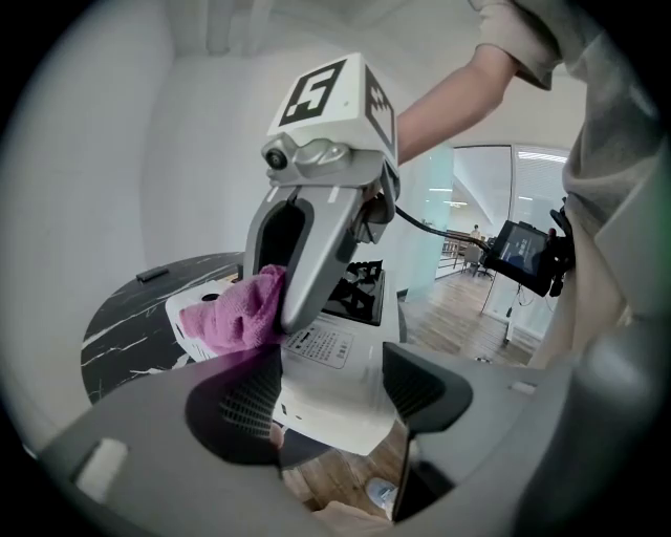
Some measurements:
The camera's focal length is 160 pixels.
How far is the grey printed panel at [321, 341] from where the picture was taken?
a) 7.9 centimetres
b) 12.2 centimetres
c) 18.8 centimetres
b
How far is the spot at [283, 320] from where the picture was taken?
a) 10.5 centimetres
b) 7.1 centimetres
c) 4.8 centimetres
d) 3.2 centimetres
a
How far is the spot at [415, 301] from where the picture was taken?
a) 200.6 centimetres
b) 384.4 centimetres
a
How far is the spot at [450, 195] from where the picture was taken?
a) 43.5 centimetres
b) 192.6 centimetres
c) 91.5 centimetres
b
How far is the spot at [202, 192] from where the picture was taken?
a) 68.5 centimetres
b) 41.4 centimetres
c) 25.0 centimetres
a
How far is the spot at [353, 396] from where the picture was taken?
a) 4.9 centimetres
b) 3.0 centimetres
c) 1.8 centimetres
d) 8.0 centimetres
d
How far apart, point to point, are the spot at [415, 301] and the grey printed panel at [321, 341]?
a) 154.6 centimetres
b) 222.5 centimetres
b
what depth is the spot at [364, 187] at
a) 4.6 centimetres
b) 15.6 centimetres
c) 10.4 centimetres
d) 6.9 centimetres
c
